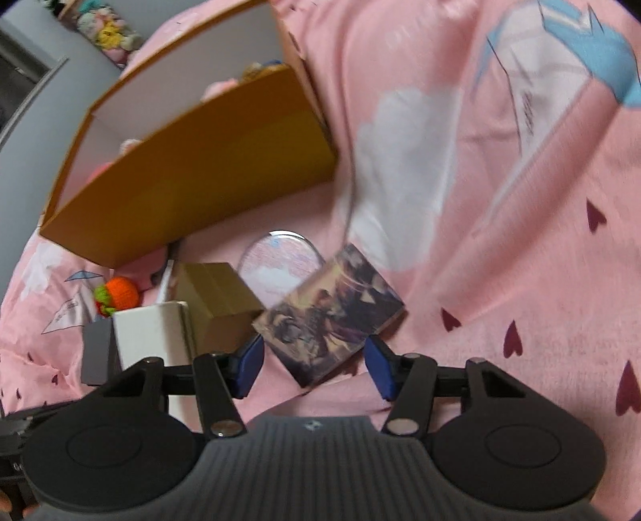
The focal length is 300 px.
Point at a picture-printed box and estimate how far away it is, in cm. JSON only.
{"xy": [329, 317], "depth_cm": 19.3}
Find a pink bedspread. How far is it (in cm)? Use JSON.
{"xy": [501, 168], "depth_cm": 12.3}
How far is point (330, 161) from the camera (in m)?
0.227
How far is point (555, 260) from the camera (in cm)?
9.9
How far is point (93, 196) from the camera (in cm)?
19.6
